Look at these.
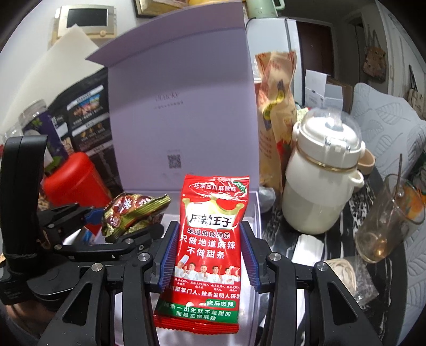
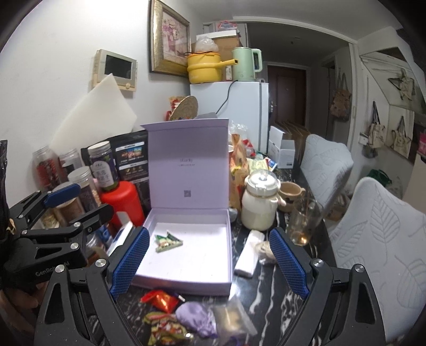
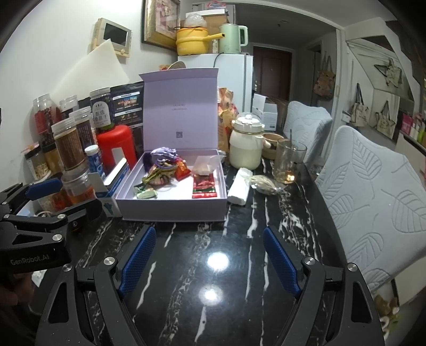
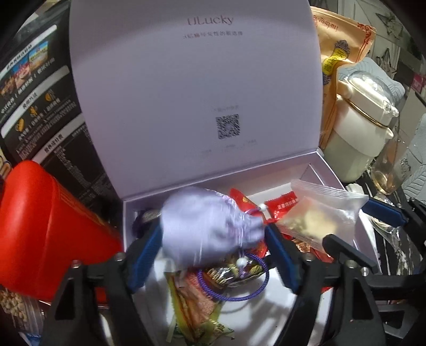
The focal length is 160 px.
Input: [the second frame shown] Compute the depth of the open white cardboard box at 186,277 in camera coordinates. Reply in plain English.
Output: Roughly 317 millimetres.
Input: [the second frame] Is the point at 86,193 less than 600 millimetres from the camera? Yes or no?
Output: yes
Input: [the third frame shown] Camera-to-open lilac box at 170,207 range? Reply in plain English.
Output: It's about 299 millimetres away.
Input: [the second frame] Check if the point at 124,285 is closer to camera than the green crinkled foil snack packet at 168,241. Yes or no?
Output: yes
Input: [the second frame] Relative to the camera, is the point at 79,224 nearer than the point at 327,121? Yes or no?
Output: yes
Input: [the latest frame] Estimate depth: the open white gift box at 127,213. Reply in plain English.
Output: Maybe 138 millimetres.
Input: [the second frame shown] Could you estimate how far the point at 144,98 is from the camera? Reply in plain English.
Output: About 682 millimetres from the camera.
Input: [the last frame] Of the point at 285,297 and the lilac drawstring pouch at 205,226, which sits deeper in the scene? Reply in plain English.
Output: The point at 285,297 sits farther back.
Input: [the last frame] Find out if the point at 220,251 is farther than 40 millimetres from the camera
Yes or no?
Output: yes
